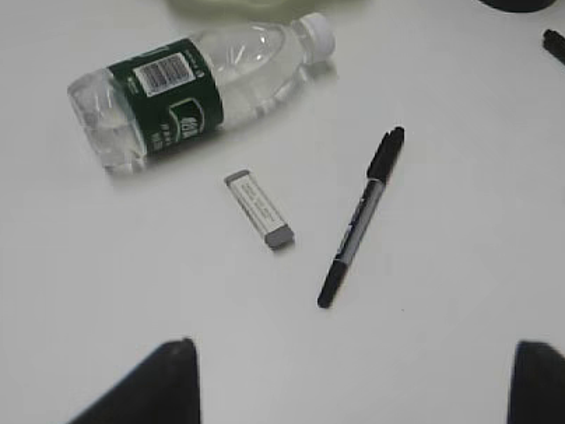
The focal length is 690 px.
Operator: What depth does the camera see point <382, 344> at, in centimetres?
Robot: 37.5 centimetres.
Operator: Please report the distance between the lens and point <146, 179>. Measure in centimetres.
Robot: 44.6 centimetres.
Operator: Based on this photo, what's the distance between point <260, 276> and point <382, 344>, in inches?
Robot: 3.2 inches.
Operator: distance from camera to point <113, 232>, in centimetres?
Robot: 42.4 centimetres.
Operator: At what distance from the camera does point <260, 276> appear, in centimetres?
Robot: 40.3 centimetres.
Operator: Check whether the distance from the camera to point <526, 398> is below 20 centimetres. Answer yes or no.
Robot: Yes.
